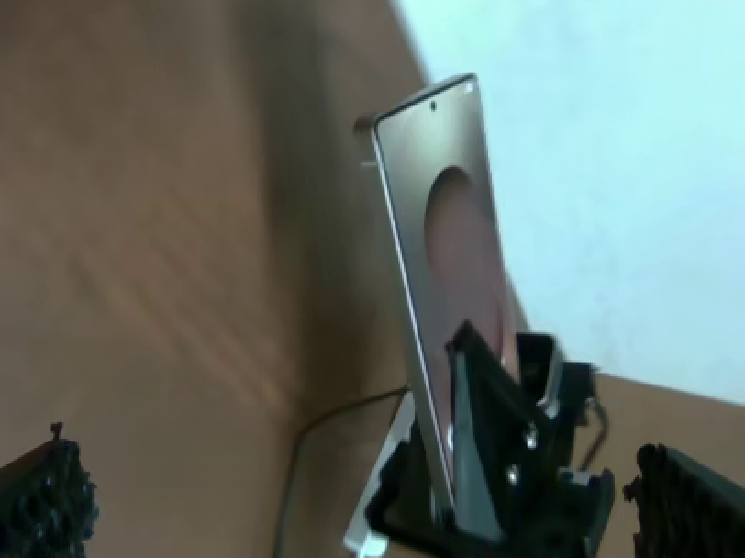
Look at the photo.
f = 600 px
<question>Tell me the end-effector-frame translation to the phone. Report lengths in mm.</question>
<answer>17 millimetres right, 10 millimetres up, 140 millimetres forward</answer>
